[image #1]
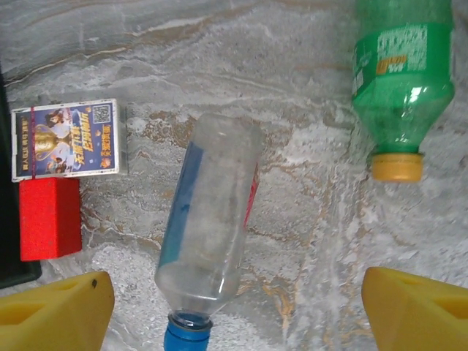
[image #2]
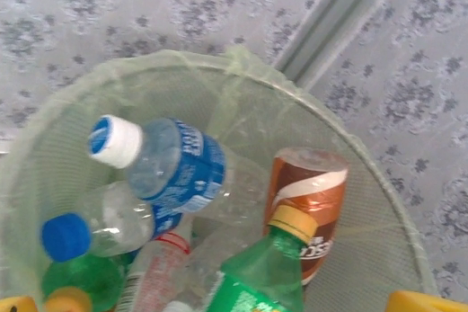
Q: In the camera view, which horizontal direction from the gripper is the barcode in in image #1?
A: Left
